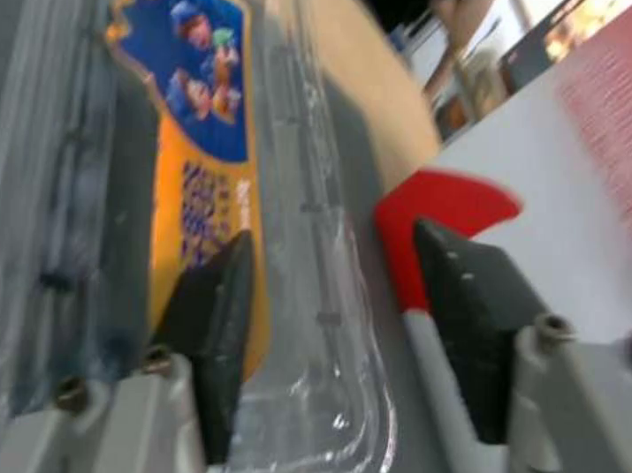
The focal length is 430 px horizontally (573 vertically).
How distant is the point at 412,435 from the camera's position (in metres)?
0.253

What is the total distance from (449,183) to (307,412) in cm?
17.4

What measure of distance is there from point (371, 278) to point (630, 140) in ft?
0.510

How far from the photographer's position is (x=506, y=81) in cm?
142.4

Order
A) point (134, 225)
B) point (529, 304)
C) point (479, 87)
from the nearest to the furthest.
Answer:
point (529, 304) < point (134, 225) < point (479, 87)

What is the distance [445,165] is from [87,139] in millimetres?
240

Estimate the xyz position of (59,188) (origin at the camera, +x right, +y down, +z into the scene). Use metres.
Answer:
(-0.084, -0.012, 0.137)

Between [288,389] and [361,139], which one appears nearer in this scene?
[288,389]

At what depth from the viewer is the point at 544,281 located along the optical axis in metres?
0.253

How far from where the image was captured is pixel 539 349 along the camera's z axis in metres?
0.078

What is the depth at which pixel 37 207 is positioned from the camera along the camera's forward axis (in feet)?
0.422

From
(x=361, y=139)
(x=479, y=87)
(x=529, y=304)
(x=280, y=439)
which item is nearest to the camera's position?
(x=529, y=304)

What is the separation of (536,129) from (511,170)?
24 mm

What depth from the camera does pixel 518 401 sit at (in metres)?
0.081

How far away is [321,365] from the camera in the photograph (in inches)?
8.37

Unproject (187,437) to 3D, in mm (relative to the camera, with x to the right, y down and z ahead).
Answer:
(-23, 27, 77)

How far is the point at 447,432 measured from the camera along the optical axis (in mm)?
286

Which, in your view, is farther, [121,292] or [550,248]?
[550,248]

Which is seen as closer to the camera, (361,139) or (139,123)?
(139,123)

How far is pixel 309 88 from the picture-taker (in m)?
0.329

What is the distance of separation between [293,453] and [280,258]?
0.073 metres

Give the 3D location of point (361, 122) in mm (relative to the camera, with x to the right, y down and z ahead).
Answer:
(42, -80, 400)

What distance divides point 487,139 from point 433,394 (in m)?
0.135
